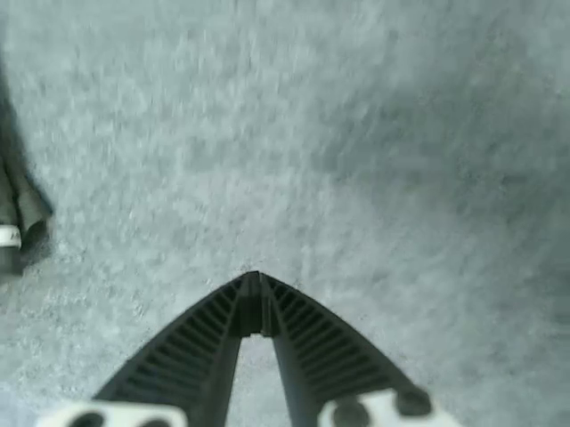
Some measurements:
The camera's distance to the point at <529, 318> comes out to 20 centimeters.
The distance from the point at <379, 294> to the point at <529, 318> is 7 centimeters.
Straight-line distance, the point at <517, 26> to the point at <342, 62>: 8 centimeters.
The point at <481, 334> lies at a distance from the point at <207, 244> of about 15 centimeters.
In this photo, of the point at <144, 132> and the point at <517, 26>, the one closer to the camera is the point at <517, 26>.
Relative to the camera, the point at <379, 294> sits at a depth of 21 centimeters.
